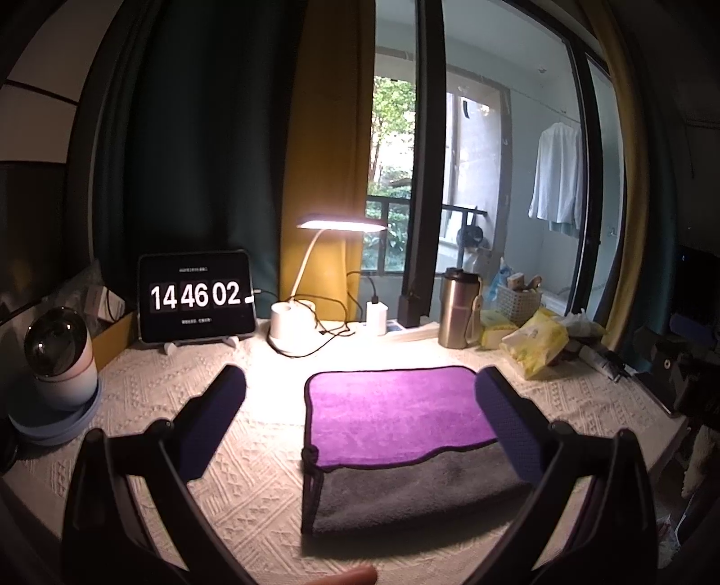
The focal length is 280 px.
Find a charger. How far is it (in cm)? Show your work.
Position in the image: (377, 315)
Endpoints: (375, 336), (377, 301)
Apparent span = sqrt((377 - 375)^2 + (336 - 301)^2) = 35 px
Actual span ≈ 7.1 cm
Distance = focal length * actual span / apparent span = 280 * 7.1 / 35 = 56.8 cm
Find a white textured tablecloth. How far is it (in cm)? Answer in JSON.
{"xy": [252, 477], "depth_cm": 22.7}
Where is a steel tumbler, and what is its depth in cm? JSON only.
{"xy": [459, 308], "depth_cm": 53.2}
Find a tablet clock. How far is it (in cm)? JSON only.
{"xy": [196, 297], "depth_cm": 48.1}
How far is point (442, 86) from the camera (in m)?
0.598
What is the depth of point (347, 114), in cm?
46.1
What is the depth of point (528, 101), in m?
1.741
